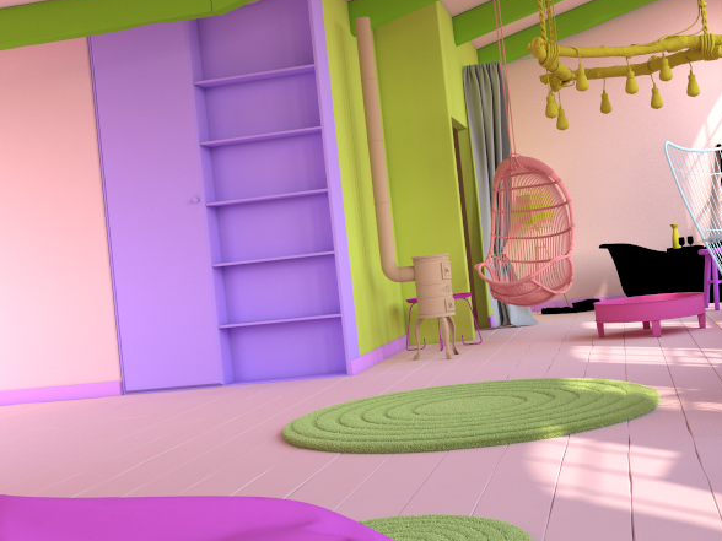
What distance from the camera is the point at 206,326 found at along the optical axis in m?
8.35

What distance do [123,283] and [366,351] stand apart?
1.97 metres

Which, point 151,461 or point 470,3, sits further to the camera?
point 470,3

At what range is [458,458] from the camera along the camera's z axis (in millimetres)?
4477

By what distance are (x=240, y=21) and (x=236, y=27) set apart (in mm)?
56

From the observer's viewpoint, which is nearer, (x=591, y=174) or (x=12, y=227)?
(x=12, y=227)

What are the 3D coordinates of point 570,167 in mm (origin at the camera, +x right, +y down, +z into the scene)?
(2520, -1243, 13037)

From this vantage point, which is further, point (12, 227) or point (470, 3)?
point (470, 3)

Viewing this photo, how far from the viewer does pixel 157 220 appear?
8416 millimetres

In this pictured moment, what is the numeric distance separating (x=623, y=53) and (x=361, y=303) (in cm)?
281

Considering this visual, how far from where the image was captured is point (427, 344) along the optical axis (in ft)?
33.5

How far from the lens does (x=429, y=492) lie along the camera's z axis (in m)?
3.90

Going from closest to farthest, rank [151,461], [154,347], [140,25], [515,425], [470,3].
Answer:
1. [515,425]
2. [151,461]
3. [140,25]
4. [154,347]
5. [470,3]

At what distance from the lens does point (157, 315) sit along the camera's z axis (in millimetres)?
8443

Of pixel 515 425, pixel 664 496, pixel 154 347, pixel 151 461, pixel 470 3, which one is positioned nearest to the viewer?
pixel 664 496

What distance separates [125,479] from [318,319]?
3667mm

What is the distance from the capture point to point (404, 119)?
1018 cm

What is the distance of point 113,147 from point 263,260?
1500 millimetres

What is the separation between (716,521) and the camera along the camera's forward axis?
3119mm

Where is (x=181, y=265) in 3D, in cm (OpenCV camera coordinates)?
(-138, -4, 838)

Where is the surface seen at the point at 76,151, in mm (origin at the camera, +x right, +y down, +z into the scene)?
(-2241, -941, 8576)

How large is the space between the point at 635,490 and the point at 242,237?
211 inches

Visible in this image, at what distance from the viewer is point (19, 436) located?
674 cm
